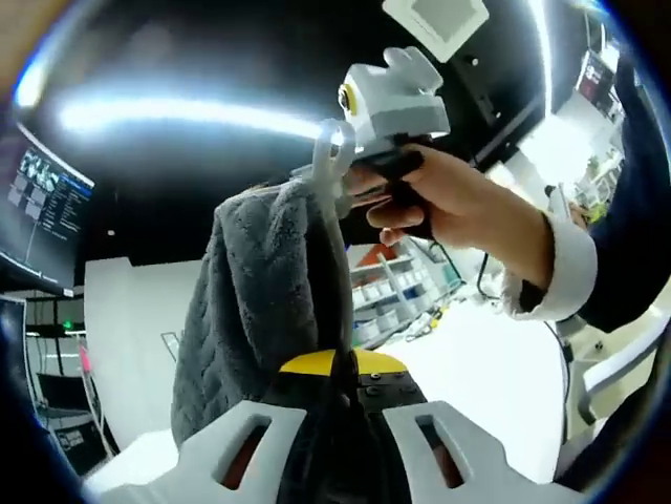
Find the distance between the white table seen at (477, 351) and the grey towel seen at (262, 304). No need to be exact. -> 56 cm
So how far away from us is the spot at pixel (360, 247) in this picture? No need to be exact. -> Maybe 503 cm.
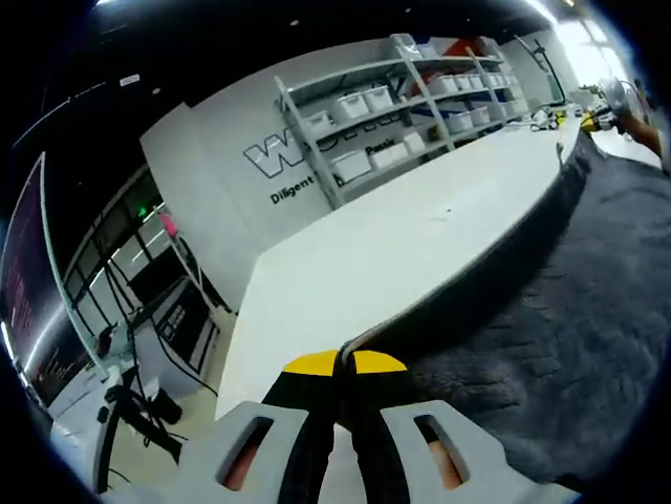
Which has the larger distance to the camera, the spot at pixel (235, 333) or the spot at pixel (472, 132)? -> That's the spot at pixel (472, 132).
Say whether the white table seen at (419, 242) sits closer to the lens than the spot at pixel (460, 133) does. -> yes
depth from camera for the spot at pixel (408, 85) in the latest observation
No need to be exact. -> 242 cm from the camera.
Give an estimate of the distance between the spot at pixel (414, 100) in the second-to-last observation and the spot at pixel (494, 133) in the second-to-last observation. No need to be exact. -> Best guess: 520 cm.
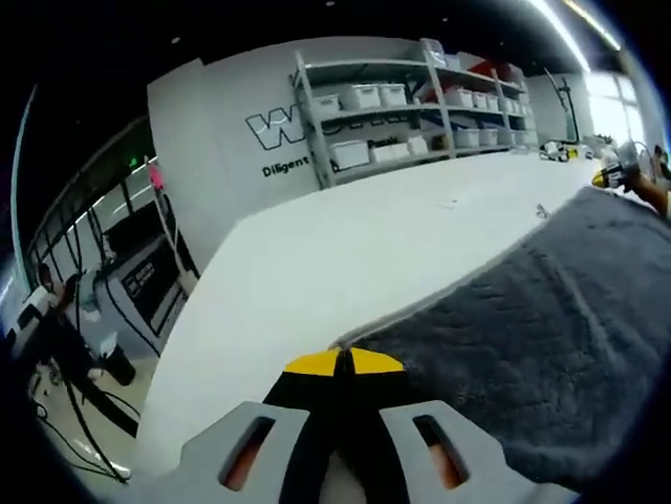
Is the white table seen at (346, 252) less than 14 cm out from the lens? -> no
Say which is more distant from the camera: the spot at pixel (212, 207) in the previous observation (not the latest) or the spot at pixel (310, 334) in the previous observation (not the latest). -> The spot at pixel (212, 207) in the previous observation (not the latest) is more distant.
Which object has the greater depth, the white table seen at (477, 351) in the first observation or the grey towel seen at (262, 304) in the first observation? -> The farther one is the white table.
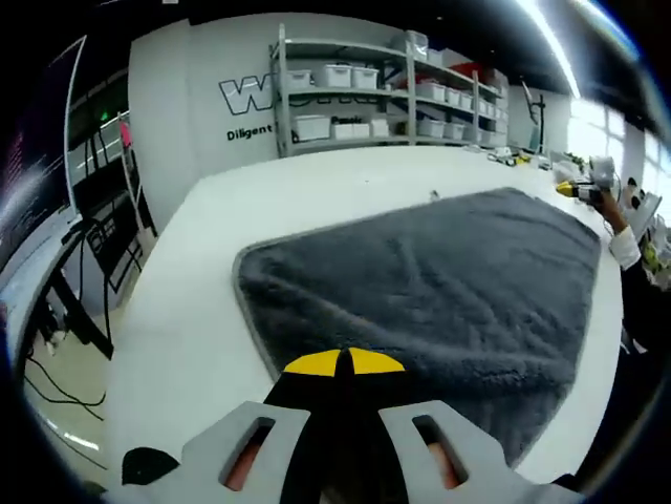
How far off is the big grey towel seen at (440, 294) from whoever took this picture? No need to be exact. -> Close to 18 cm.
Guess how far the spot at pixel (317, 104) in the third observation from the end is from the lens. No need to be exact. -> Close to 224 cm.
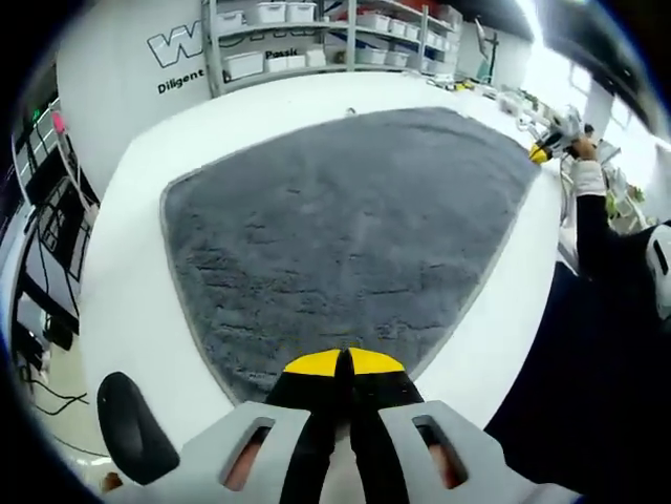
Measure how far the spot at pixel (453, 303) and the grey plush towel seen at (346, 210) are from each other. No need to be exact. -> My estimate is 12 cm.
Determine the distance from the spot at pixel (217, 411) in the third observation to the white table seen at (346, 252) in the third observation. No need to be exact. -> About 23 cm, straight-line.
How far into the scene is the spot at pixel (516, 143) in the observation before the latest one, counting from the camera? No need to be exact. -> It's 359 cm away.
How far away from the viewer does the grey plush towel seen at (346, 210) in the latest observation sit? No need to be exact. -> It's about 19 cm away.
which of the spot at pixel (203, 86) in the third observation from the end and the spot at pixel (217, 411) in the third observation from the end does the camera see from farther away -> the spot at pixel (203, 86) in the third observation from the end
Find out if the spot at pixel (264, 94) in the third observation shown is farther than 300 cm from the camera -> no
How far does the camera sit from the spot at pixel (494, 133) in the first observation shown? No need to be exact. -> Around 338 cm.
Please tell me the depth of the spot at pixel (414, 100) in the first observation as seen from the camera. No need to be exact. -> Close to 12 cm.
